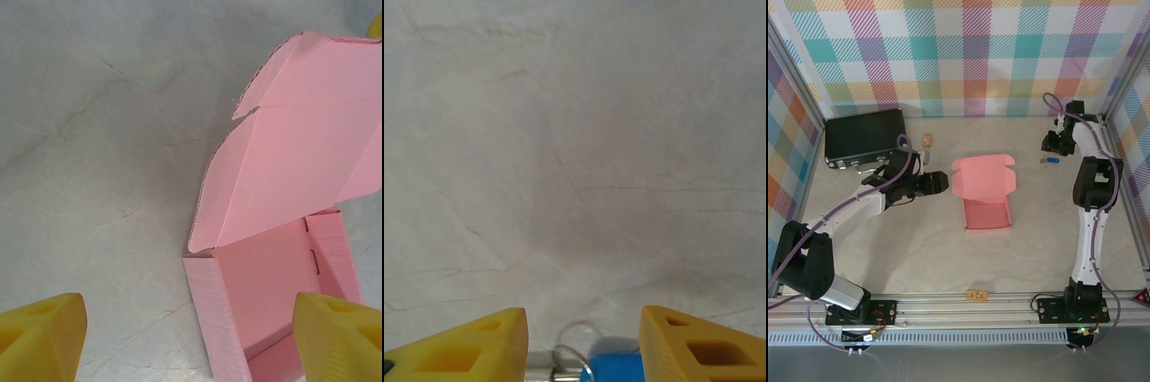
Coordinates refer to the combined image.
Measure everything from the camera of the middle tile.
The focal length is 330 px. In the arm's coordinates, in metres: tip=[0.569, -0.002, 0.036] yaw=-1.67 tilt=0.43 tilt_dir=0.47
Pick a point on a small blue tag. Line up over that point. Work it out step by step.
Small blue tag: at (616, 380)
Going straight down, the gripper lands at: (595, 299)
Gap right in the image: about 0.007 m
Gap up in the image: about -0.024 m
Image right, in the arm's axes = (cos(yaw), sin(yaw)) = (cos(-1.67), sin(-1.67)) = (-0.099, -0.995)
Image up, in the arm's axes = (-sin(yaw), cos(yaw)) = (0.995, -0.099)
Move = gap right * image right + gap up * image up = 0.007 * (-0.099, -0.995) + (-0.024) * (0.995, -0.099) = (-0.025, -0.005) m
Target = tip + move = (0.569, -0.002) + (-0.025, -0.005) = (0.544, -0.007) m
Distance to move = sqrt((-0.025)^2 + (-0.005)^2) = 0.025 m
Lined up to begin with (within 0.02 m)? 0.025 >= 0.02, so no
